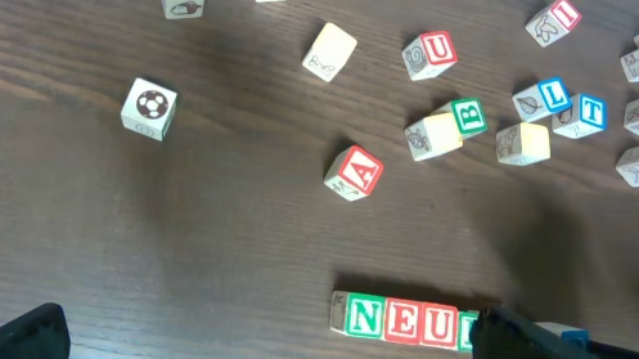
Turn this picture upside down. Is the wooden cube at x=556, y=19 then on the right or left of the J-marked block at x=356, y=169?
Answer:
Left.
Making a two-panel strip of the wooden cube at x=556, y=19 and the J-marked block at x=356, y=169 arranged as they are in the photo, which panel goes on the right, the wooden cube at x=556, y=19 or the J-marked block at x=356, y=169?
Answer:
The wooden cube.
